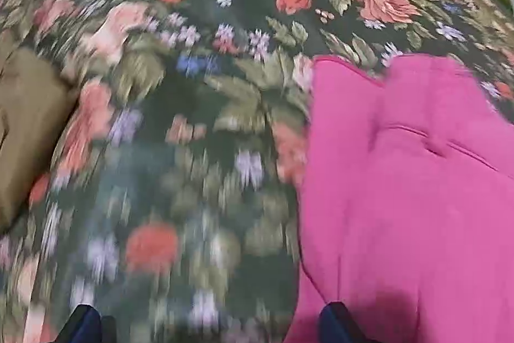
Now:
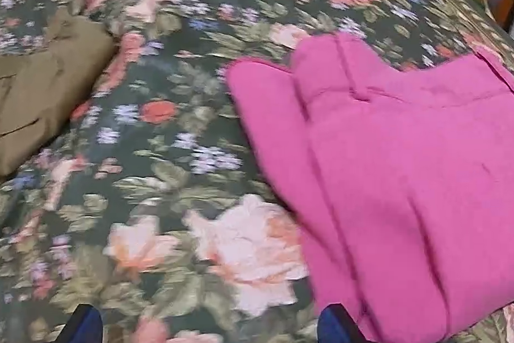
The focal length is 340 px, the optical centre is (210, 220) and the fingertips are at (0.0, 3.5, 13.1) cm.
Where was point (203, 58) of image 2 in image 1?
[210, 137]
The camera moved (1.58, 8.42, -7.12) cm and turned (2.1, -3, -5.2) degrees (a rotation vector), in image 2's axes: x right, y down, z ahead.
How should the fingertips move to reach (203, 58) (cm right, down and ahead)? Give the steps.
Match in image 1: (210, 137)
Lens distortion: too large to triangulate
Estimated depth ≈ 22.8 cm
Right of the camera ≈ -0.5 cm
Down from the camera ≈ -11.8 cm
From the fingertips = (right, down, depth) − fingertips = (-0.5, -11.8, 22.8) − (0.0, 3.5, 13.1) = (-0.5, -15.3, 9.7) cm
Would closing now pinch that exact spot? no
